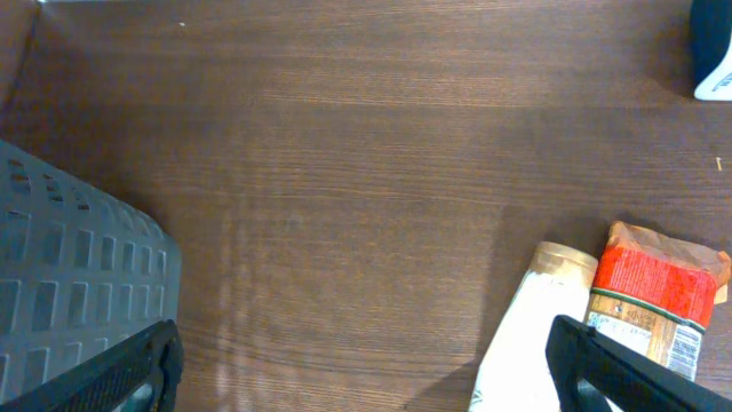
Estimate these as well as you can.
Q1. Are the gripper fingertips closer than 45 centimeters to the grey basket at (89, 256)?
A1. yes

